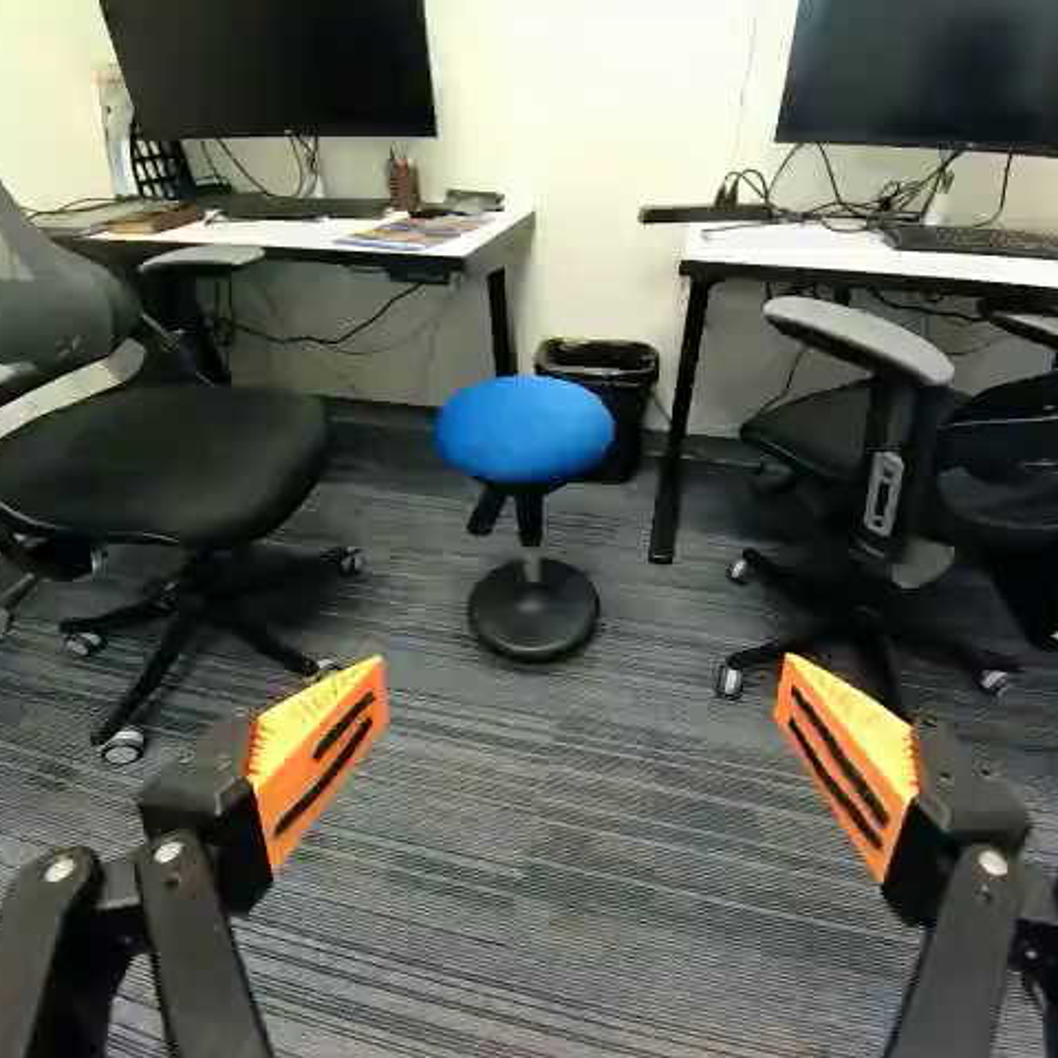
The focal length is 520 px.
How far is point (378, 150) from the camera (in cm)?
147.8
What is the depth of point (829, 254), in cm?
107.3
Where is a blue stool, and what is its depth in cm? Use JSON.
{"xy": [521, 430], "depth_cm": 87.6}
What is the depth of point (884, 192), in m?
1.25
